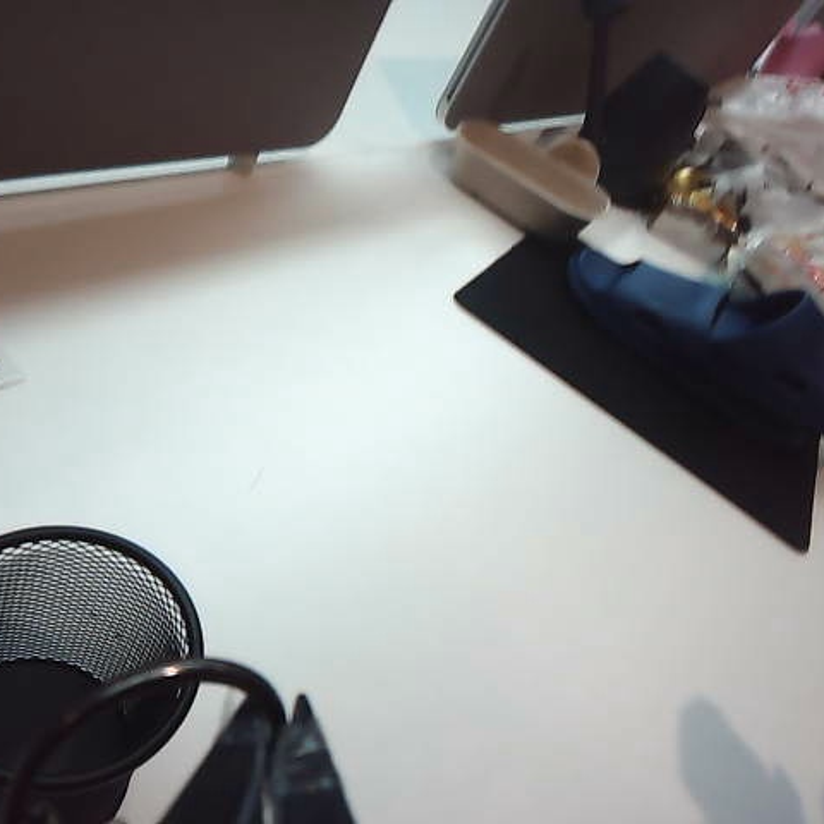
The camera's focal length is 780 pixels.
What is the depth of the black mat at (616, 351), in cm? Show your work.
Physical size: about 36.2 cm
Endpoints: (495, 262), (813, 495)
Size in the image = sqrt((813 - 495)^2 + (495 - 262)^2) = 394 px
Depth = focal length * physical size / size in the image = 780 * 36.2 / 394 = 71.7 cm
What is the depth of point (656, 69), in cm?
97.4
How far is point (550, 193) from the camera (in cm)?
90.5
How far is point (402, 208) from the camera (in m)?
0.79
